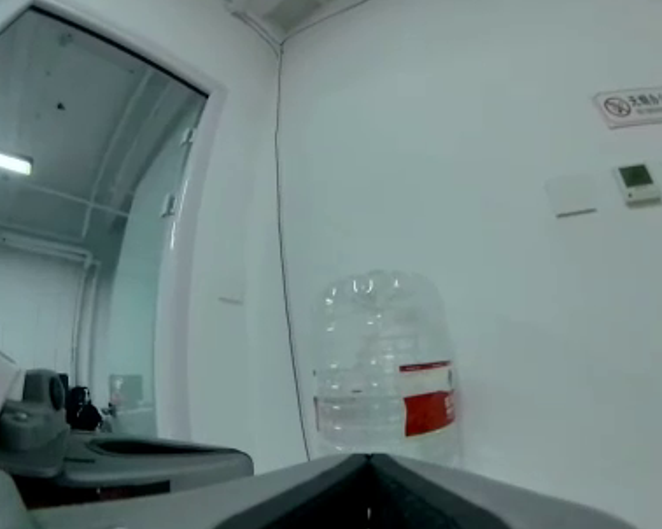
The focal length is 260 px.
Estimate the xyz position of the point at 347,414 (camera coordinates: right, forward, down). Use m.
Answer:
(0.019, 0.340, 0.214)

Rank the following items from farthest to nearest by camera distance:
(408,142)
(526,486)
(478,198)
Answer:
(408,142) > (478,198) > (526,486)

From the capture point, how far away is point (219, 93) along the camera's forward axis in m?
1.14

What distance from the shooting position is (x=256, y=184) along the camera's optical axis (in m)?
1.13

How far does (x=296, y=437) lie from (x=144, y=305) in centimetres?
70.9

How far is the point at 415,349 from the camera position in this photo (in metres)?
0.35

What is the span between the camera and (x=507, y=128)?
1.814 ft

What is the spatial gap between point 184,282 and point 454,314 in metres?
0.79

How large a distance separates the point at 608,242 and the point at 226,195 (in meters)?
1.16

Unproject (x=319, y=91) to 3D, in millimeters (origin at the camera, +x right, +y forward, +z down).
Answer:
(-66, 1097, -749)

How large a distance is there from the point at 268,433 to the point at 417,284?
682mm

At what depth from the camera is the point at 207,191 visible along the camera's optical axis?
3.180 feet

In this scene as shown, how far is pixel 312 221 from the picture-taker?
85.6 cm

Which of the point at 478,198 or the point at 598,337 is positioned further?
the point at 478,198

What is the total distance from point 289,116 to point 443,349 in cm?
119.4

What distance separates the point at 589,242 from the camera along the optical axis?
0.38m

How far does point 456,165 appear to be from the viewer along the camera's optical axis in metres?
0.61

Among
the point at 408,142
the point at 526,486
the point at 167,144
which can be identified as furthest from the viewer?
the point at 167,144

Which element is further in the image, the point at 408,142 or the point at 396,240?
the point at 408,142

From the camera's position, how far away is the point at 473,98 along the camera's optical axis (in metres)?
0.63

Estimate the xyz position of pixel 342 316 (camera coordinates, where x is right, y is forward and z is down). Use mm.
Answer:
(17, 411, 81)

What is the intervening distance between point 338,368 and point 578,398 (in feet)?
1.48

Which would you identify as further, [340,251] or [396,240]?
[340,251]
